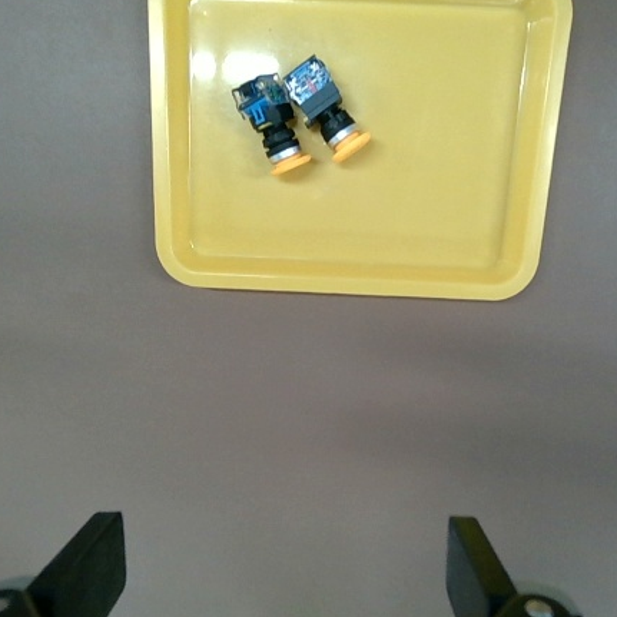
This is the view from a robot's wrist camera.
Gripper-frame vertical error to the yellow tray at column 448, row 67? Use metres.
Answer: 0.243 up
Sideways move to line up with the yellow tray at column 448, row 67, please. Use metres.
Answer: 0.117 to the right
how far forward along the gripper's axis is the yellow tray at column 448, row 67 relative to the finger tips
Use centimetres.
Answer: 33.4
